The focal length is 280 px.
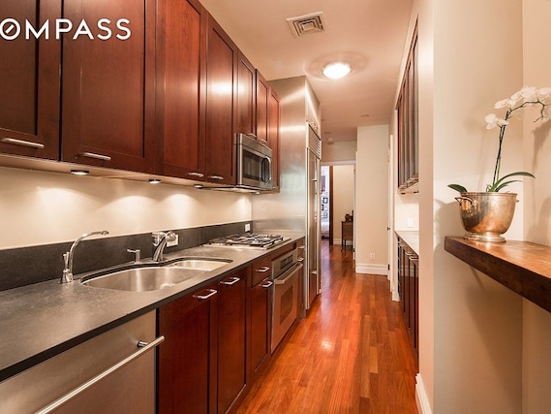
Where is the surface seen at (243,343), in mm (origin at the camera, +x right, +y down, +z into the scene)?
(-199, 838, 1707)

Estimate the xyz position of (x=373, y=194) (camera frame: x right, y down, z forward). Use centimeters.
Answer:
(187, -24, 542)

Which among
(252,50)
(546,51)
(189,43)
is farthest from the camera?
(252,50)

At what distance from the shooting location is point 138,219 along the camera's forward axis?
5.71 ft

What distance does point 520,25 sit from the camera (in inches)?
55.8

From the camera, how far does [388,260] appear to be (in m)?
4.99

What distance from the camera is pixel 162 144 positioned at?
1.45 metres

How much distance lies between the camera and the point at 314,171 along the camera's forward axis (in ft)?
12.3

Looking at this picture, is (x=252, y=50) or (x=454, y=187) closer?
(x=454, y=187)

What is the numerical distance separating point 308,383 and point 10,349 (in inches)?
73.0

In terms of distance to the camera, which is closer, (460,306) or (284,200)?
(460,306)

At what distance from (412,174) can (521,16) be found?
1.22 m

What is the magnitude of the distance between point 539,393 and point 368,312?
7.10 feet

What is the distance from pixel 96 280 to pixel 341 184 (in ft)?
28.1

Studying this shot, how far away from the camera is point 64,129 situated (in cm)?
98

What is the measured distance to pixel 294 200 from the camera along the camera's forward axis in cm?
325

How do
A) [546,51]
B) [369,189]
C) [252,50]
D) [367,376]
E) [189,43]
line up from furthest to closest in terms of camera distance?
[369,189], [252,50], [367,376], [189,43], [546,51]

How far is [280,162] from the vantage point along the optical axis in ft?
10.7

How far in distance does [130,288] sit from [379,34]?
283 centimetres

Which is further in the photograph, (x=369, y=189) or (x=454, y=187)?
(x=369, y=189)

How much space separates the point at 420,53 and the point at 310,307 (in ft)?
9.23

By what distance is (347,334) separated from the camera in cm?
277

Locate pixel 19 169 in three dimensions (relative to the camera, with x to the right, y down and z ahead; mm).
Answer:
(-1086, -161, 1147)
